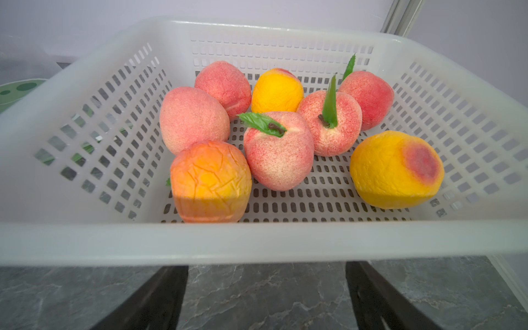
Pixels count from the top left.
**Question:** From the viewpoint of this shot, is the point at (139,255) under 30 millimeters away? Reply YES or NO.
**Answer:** NO.

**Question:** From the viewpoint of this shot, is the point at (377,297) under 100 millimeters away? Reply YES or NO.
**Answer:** YES.

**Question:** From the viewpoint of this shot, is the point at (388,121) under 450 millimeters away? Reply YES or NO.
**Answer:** YES.

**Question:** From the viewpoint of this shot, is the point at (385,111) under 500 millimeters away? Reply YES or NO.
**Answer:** YES.

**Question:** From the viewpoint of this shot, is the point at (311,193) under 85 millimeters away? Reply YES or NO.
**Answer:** NO.

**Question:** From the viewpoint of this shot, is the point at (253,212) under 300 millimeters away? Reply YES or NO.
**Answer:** YES.

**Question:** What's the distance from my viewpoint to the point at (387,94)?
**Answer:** It's about 223 millimeters away.

